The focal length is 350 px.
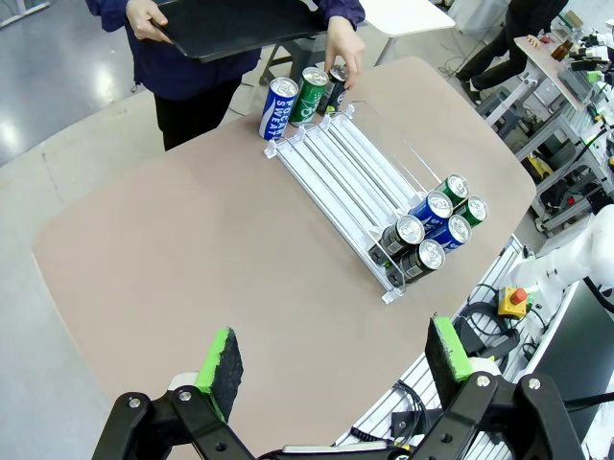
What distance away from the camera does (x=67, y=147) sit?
145.6 centimetres

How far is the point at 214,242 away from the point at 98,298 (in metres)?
0.220

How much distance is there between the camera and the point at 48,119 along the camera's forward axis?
1.474 meters

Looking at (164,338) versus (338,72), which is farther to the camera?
(338,72)

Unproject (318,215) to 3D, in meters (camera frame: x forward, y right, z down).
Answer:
(0.654, 0.025, -0.036)

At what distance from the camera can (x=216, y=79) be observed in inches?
31.51

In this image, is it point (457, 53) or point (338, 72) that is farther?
point (457, 53)

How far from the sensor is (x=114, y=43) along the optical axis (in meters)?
1.802

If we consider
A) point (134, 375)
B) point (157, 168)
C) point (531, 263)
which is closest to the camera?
point (134, 375)

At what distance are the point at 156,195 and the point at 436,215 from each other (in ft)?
1.592

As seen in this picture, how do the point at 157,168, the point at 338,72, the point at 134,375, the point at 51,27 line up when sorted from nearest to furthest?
the point at 134,375
the point at 157,168
the point at 338,72
the point at 51,27

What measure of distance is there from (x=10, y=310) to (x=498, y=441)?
6.048ft

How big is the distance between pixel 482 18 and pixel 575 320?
3598 mm

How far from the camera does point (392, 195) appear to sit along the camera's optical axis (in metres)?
0.717

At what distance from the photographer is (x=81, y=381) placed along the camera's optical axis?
1.095 metres

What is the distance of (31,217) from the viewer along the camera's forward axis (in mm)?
1272

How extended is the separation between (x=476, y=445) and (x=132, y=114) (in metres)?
2.033

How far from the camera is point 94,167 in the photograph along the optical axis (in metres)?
1.463

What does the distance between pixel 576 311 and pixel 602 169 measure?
1249 mm

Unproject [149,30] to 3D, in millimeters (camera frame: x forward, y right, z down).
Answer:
(504, -280, -367)

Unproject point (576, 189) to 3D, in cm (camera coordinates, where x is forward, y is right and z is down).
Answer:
(212.5, 212.7, -35.6)

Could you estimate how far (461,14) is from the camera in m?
2.967

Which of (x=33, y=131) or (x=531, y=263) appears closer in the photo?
(x=531, y=263)
